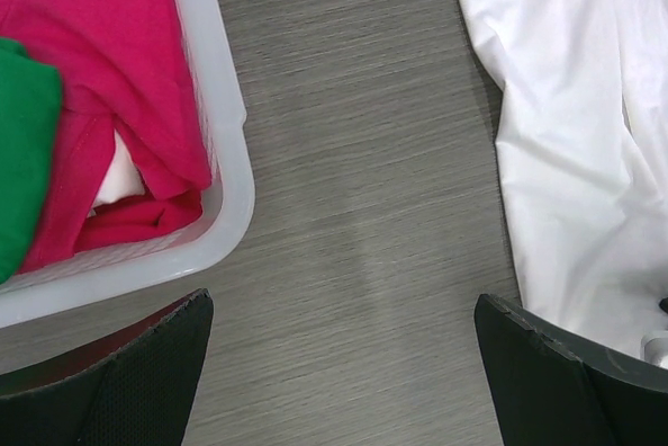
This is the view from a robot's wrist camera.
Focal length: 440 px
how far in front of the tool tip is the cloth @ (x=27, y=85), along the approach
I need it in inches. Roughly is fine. Around 4 in.
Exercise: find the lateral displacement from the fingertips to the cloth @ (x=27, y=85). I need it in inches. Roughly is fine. Left 6 in.
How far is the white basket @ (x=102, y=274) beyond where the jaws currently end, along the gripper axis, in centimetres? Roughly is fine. Around 3 cm.
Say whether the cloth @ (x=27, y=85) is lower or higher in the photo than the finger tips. Higher.
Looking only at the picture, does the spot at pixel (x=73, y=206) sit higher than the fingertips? Yes.
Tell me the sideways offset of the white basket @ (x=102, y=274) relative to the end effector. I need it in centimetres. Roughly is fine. Left 11 cm.
